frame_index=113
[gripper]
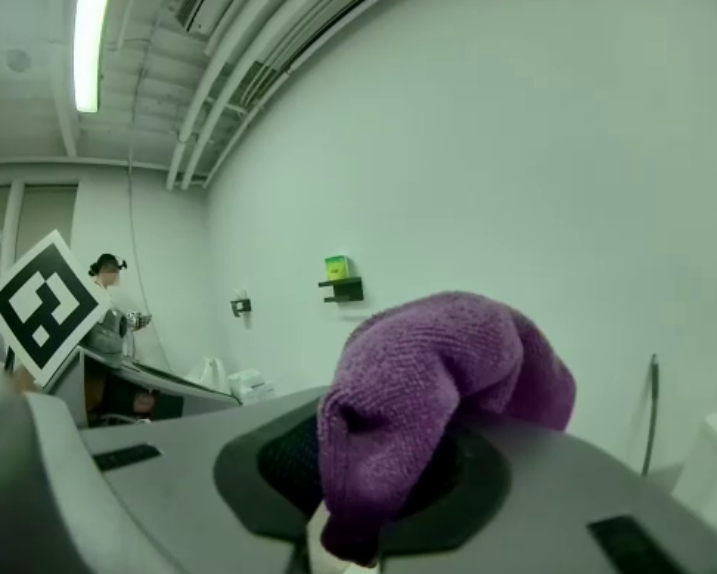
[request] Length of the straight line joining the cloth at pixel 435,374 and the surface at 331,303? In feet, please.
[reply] 3.3
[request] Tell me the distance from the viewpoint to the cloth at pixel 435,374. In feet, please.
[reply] 0.2
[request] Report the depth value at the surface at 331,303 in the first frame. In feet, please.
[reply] 3.5
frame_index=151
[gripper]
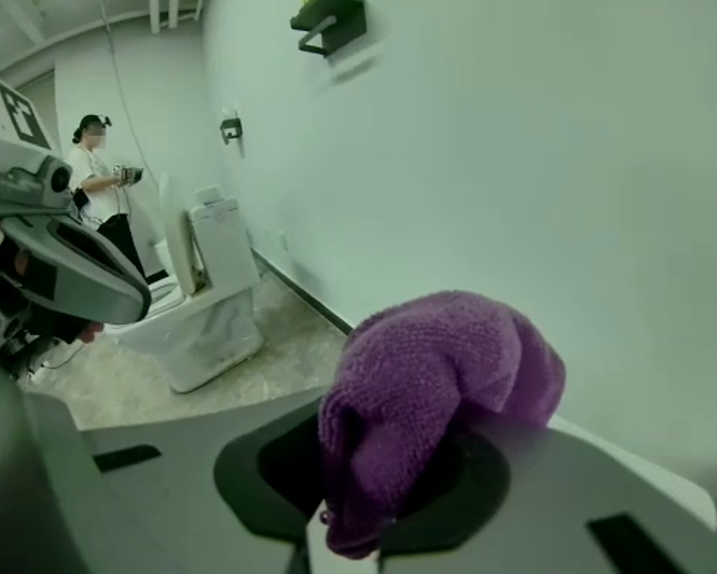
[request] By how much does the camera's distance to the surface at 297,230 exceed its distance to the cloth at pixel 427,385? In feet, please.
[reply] 3.1
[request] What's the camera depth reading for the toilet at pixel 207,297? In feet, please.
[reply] 2.3
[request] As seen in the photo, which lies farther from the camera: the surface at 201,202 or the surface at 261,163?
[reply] surface at 261,163
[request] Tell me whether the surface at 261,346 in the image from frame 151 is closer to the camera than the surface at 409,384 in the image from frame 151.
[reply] No
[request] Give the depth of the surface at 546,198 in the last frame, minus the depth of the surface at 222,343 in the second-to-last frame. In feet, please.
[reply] -6.9
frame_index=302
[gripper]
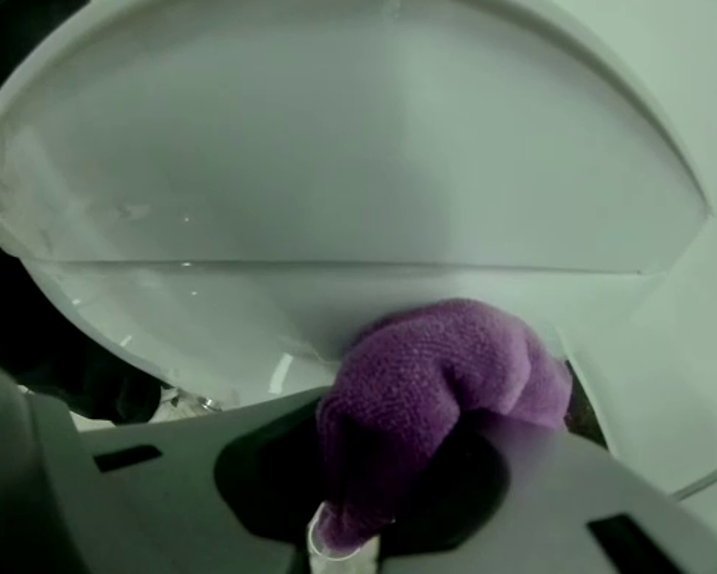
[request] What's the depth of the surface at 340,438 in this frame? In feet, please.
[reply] 0.2
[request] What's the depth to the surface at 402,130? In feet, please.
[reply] 0.2
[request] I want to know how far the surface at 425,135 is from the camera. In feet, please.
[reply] 0.2
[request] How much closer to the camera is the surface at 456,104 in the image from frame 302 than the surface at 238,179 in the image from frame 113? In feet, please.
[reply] 5.4
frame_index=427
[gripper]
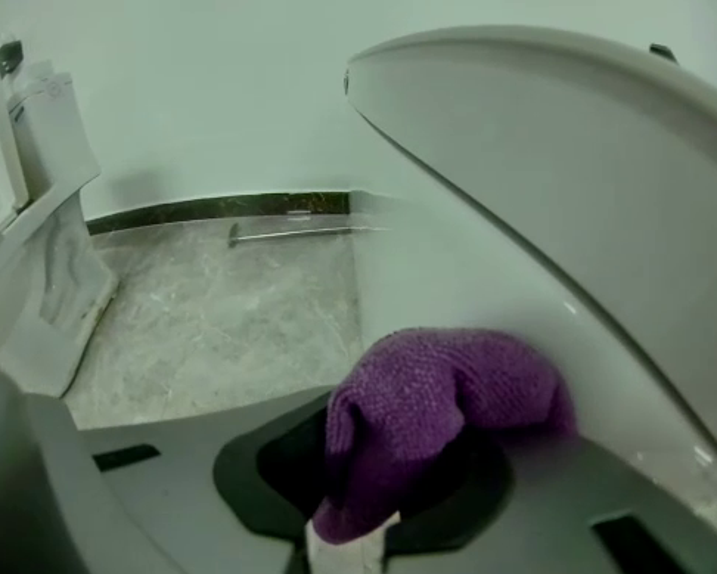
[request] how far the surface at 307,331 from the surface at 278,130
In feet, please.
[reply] 2.1
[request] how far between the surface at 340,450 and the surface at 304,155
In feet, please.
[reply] 2.7
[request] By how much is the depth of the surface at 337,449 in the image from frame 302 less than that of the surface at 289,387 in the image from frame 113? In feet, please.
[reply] 4.4
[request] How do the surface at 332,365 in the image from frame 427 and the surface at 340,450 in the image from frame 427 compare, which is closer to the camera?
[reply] surface at 340,450 in the image from frame 427
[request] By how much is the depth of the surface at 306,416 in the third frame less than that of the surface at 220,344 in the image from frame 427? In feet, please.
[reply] 1.3
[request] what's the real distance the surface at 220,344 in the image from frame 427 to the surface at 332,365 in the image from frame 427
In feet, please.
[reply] 0.9
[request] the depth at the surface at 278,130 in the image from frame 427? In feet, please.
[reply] 2.0
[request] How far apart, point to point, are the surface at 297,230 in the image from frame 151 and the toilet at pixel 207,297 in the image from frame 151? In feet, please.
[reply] 1.6
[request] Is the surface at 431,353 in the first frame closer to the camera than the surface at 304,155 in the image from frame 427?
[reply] Yes
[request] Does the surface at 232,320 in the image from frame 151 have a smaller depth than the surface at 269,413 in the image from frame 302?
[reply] No
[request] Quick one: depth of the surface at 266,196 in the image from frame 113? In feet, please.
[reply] 4.5
